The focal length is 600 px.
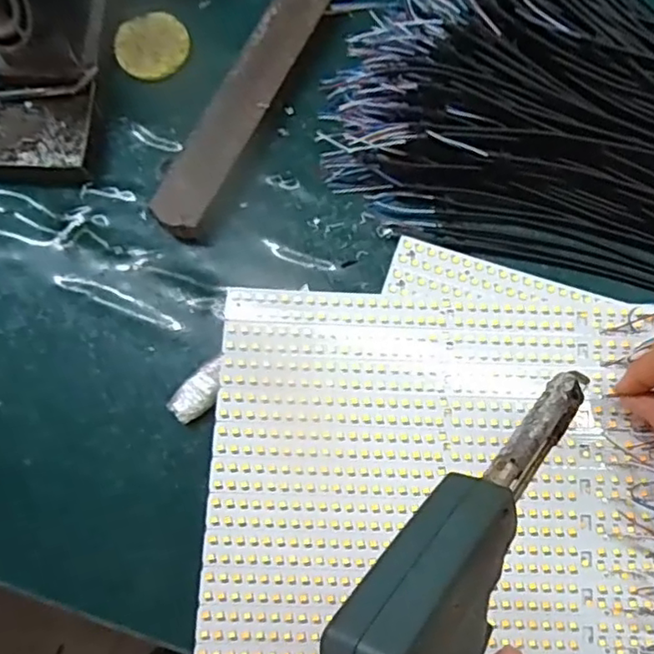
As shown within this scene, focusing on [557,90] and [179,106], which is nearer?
[557,90]

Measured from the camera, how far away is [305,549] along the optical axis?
29.0cm

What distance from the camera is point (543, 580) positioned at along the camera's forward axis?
0.268 m

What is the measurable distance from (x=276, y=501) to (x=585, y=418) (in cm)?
16.3

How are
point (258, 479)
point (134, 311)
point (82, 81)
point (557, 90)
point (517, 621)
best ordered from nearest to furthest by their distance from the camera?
point (517, 621)
point (258, 479)
point (557, 90)
point (134, 311)
point (82, 81)

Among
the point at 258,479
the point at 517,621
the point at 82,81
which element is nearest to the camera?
the point at 517,621

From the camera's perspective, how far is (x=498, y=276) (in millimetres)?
326

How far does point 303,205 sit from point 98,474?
20.2 cm

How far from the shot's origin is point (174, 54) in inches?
17.71

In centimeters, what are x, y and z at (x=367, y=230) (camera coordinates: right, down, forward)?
(2.7, -5.7, 39.0)

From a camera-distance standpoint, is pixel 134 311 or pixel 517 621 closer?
pixel 517 621

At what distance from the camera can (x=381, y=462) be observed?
0.980 ft

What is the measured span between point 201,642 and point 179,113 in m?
0.328

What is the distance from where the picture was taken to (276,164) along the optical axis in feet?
1.357

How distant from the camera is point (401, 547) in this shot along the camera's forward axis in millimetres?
184

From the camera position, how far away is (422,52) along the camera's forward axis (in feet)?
1.172

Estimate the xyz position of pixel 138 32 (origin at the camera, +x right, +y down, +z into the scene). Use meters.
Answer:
(-0.119, -0.187, 0.460)

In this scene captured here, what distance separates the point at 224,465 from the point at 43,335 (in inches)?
6.27

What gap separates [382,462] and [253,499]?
0.067 meters

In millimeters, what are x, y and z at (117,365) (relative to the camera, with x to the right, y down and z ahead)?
(-122, 26, 386)

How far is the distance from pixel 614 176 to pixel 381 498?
9.18 inches

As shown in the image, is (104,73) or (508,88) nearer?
(508,88)

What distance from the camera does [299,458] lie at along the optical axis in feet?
1.002
